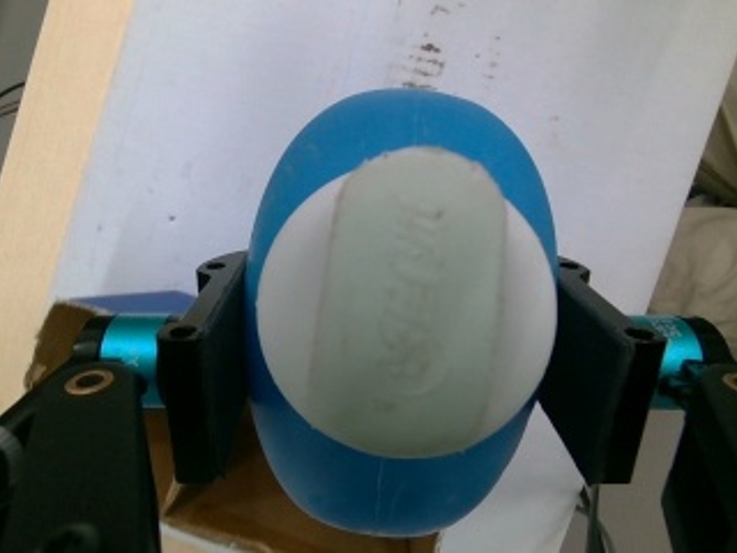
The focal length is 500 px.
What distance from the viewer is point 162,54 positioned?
0.434m

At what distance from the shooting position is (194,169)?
0.436 meters

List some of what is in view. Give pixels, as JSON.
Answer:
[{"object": "white cap", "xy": [408, 300]}]

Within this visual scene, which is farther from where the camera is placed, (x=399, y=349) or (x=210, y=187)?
(x=210, y=187)

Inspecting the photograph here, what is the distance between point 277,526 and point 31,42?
4.325 feet

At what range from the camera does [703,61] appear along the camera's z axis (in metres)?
0.419

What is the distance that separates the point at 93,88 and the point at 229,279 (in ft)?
1.507

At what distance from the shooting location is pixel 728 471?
0.198 feet

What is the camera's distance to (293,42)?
42.9cm

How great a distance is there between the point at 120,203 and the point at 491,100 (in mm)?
337

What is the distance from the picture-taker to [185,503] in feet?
0.976

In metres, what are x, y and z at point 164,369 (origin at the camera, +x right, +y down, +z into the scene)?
(-0.032, 0.014, 0.076)

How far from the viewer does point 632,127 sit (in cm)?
42.2

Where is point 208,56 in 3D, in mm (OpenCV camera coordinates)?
(-142, -194, 432)

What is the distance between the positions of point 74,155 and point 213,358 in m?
0.469

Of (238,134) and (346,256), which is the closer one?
(346,256)

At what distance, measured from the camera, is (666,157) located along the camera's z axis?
422mm

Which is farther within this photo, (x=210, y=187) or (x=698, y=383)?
(x=210, y=187)
